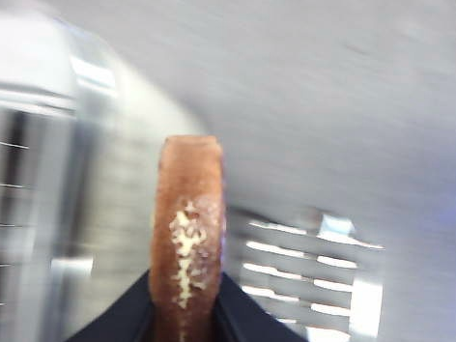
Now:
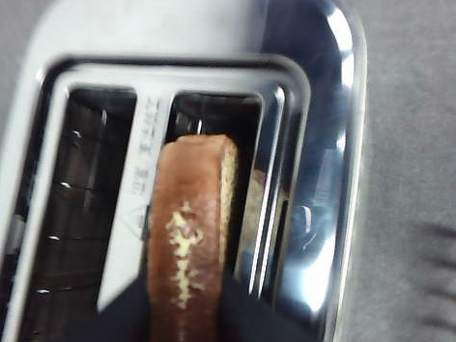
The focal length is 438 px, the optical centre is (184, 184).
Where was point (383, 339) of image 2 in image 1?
hidden
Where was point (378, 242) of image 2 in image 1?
hidden
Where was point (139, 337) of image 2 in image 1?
on the gripper
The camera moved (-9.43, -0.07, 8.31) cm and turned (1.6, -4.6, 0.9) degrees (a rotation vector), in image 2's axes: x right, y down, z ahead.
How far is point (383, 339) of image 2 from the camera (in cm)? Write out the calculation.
In image 1: hidden, so can't triangulate
Estimated depth ≈ 29.8 cm
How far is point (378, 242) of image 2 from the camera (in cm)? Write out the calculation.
In image 1: hidden, so can't triangulate
Estimated depth ≈ 30.4 cm
